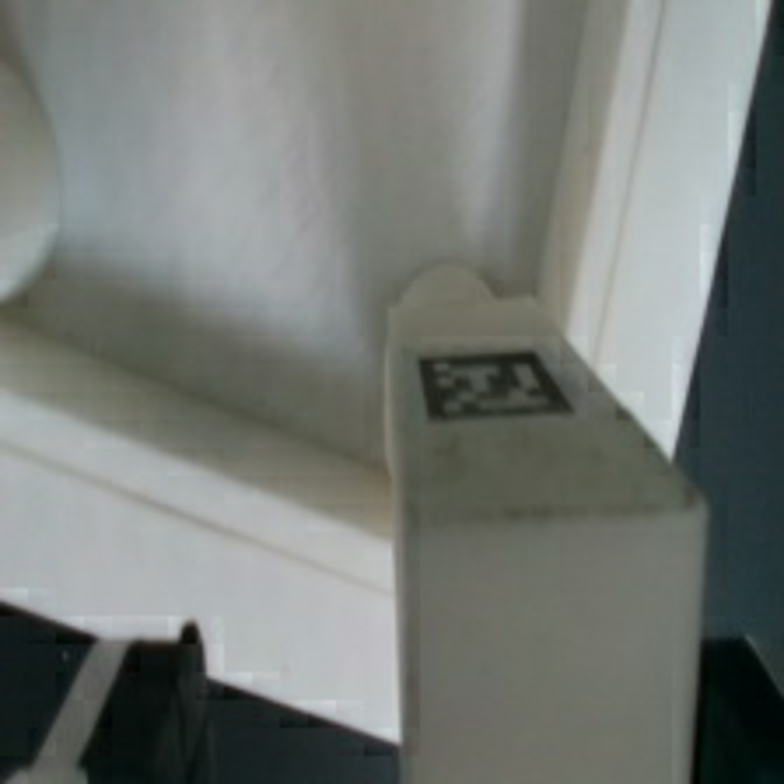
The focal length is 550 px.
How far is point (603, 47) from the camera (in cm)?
11.7
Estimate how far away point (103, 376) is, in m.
0.134
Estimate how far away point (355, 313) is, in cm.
14.1
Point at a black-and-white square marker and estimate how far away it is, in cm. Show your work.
Location: (484, 386)
Endpoints: (425, 389), (555, 382)
Size in the image = √((555 - 425)² + (389 - 382)²) = 130 px
Real size ≈ 1.9 cm
Depth = focal length × real size / size in the image = 550 × 1.9 / 130 = 8.0 cm
